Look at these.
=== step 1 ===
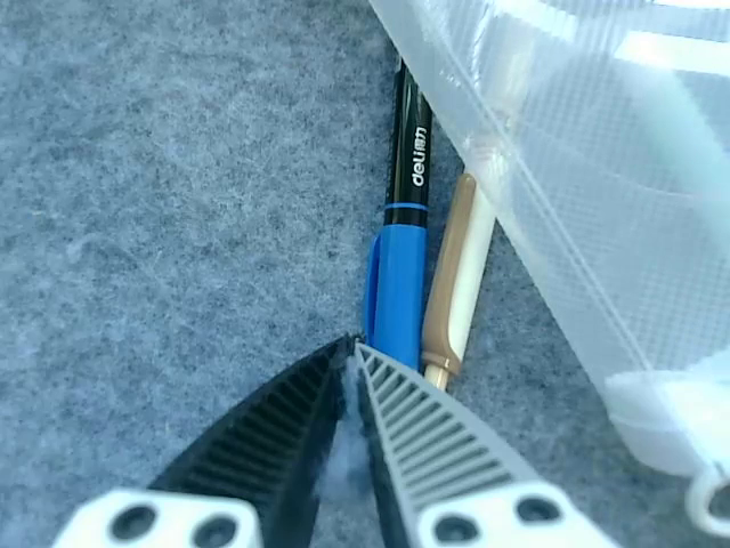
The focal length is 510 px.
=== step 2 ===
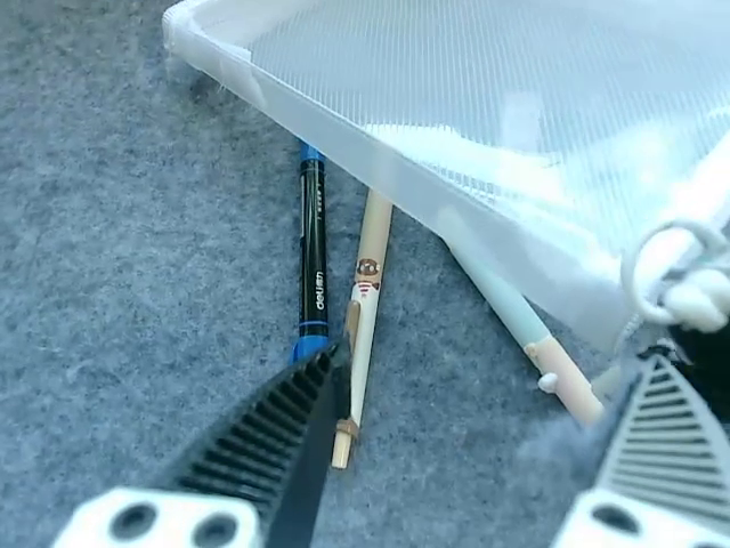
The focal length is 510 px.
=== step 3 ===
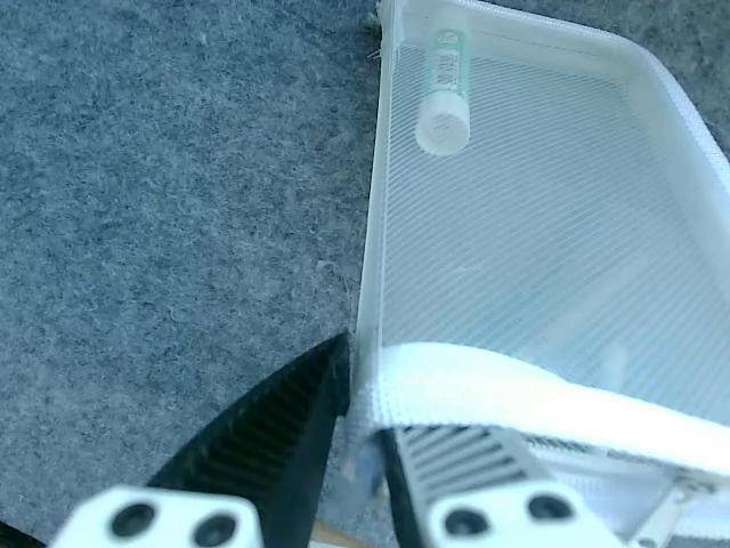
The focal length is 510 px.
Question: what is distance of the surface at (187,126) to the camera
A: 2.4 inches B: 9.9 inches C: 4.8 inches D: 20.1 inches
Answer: B: 9.9 inches

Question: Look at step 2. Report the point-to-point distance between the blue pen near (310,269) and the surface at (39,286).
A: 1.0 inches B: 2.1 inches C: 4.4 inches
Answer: C: 4.4 inches

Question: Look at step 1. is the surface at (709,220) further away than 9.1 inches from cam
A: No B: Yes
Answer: A: No

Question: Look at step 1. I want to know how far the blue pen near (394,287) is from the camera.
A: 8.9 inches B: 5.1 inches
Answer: B: 5.1 inches

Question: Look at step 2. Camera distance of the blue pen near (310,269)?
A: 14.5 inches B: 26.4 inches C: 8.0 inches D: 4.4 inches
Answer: C: 8.0 inches

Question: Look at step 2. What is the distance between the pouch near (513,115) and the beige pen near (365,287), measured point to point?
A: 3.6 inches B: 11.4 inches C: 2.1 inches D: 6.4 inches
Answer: A: 3.6 inches

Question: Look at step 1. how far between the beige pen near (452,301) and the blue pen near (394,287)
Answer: 0.6 inches

